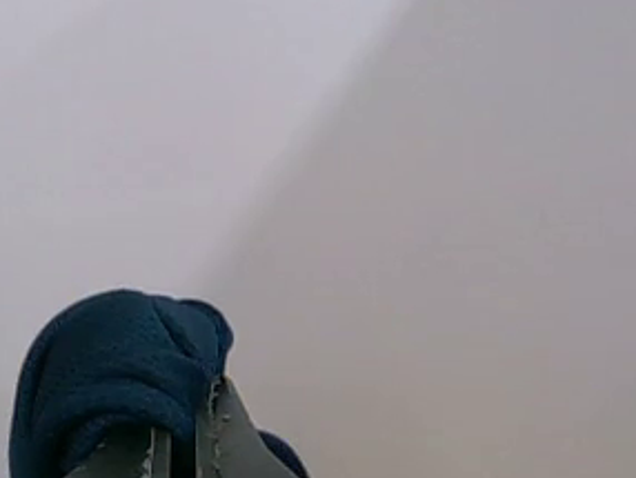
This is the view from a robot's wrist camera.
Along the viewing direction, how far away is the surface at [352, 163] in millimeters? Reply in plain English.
Close to 560 millimetres.
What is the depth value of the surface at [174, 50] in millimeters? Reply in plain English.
Roughly 520 millimetres.
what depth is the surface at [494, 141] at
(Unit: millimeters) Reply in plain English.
Roughly 570 millimetres from the viewpoint.
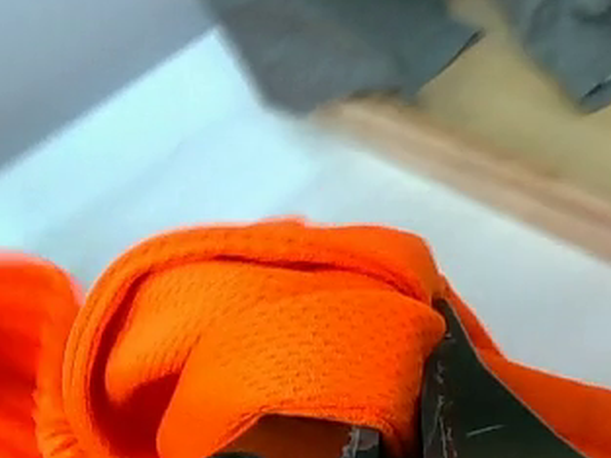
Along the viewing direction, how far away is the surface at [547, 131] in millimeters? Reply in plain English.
Close to 581 millimetres.
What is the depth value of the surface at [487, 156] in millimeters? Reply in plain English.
Roughly 507 millimetres.
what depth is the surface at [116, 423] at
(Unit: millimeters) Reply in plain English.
Roughly 150 millimetres from the viewpoint.
